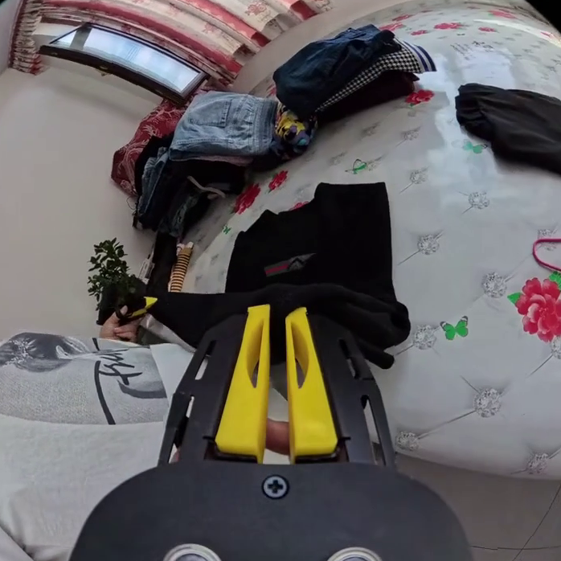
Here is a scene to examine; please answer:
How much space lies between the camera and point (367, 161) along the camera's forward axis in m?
0.552

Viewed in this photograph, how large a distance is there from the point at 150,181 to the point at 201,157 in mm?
429

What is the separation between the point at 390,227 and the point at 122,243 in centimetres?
220.0

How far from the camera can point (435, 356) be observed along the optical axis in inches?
11.50

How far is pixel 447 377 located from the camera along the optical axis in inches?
10.45

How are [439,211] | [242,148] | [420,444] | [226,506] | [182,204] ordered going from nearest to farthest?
[226,506] < [420,444] < [439,211] < [242,148] < [182,204]

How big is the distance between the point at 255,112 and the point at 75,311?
2024mm

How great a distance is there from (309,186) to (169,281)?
872mm

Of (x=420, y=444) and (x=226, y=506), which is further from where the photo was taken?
(x=420, y=444)

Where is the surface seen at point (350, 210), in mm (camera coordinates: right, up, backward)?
(156, 160, -487)

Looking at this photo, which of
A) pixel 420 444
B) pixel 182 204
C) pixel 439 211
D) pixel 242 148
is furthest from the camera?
pixel 182 204

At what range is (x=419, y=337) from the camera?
32.1cm

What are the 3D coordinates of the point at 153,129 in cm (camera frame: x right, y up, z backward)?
(-107.3, 136.5, -155.6)

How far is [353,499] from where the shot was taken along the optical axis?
0.036 m

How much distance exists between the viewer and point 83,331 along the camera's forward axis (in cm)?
147.1

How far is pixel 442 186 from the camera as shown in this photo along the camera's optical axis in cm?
37.9

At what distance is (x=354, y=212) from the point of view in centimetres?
47.8

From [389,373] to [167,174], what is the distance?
1274 millimetres

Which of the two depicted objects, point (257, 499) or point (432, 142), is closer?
point (257, 499)

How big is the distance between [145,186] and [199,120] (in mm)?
532

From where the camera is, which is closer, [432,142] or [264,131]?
[432,142]

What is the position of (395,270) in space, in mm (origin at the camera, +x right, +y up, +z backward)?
(215, 23, -397)

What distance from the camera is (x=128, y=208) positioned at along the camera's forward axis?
185.6 cm
